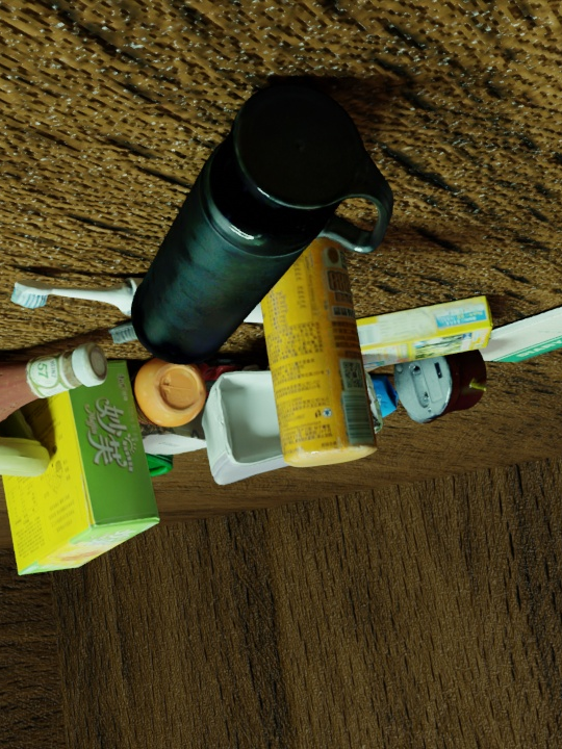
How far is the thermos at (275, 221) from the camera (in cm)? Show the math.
Edges: (131, 322), (374, 163)
Real span across the view ≈ 15.8 cm
Span in pixels = √((374 − 131)² + (322 − 163)²) = 290 px
Focal length ≈ 950 px
Distance = focal length × real span / span in pixels = 950 × 15.8 / 290 = 51.8 cm
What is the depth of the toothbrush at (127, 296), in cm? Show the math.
Edges: (11, 292), (261, 308)
Real span across the view ≈ 17.4 cm
Span in pixels = √((261 − 11)² + (308 − 292)²) = 251 px
Distance = focal length × real span / span in pixels = 950 × 17.4 / 251 = 65.9 cm
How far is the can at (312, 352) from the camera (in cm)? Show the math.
Edges: (313, 241), (352, 461)
Real span across the view ≈ 14.0 cm
Span in pixels = √((352 − 313)² + (461 − 241)²) = 223 px
Distance = focal length × real span / span in pixels = 950 × 14.0 / 223 = 59.6 cm
